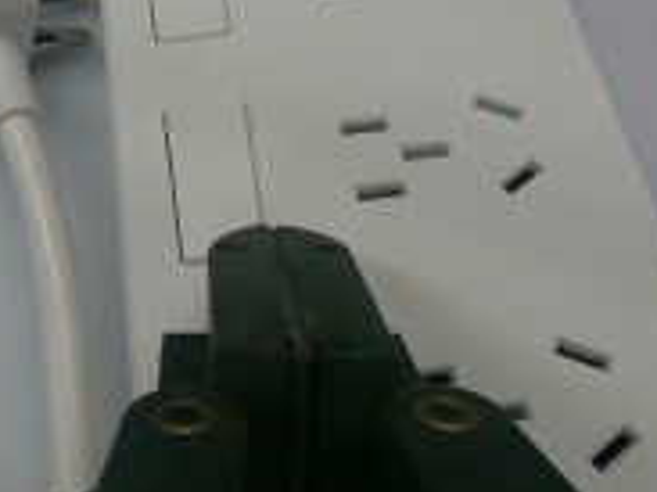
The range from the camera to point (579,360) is 4.8 inches.
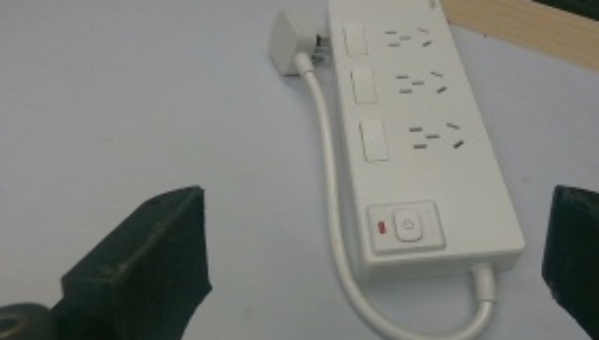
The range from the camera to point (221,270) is 10.1 inches.
